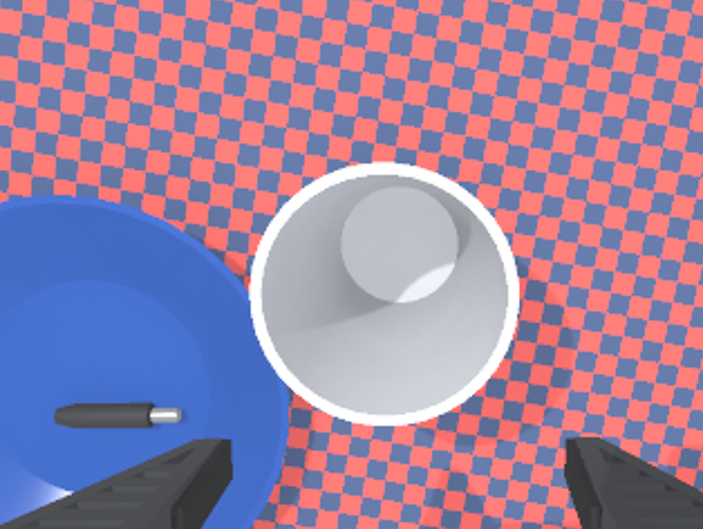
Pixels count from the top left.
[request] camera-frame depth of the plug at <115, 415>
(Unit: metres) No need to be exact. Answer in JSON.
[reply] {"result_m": 0.33}
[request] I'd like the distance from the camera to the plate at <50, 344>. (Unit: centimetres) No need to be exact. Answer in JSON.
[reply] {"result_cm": 33}
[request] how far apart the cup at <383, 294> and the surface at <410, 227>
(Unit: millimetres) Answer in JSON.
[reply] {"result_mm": 28}
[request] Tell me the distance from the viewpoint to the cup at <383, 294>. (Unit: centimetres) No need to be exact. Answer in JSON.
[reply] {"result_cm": 32}
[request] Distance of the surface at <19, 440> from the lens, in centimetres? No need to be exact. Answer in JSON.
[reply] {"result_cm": 34}
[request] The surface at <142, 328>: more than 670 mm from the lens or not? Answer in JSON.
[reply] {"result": false}
